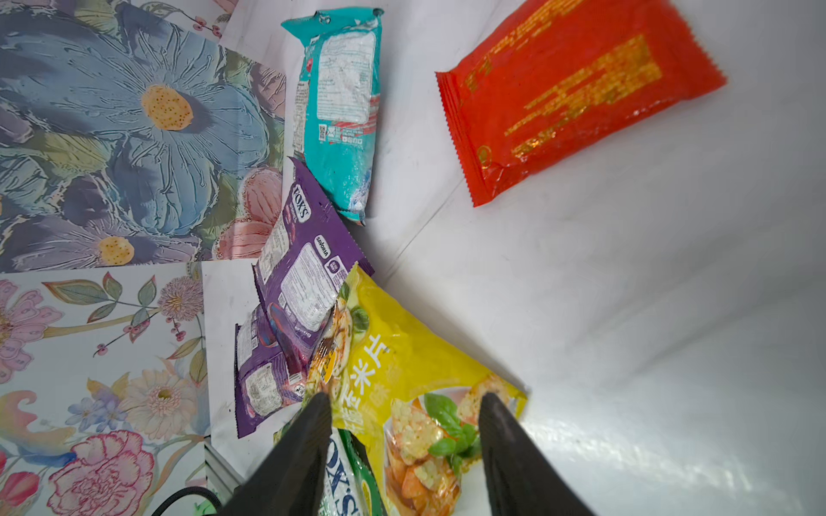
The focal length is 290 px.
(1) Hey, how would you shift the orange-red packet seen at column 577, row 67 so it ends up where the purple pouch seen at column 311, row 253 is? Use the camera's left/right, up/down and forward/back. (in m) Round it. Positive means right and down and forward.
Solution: -0.16, +0.08, +0.12
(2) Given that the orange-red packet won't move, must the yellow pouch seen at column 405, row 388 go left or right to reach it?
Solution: right
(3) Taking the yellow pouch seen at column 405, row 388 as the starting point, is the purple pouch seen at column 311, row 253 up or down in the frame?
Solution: up
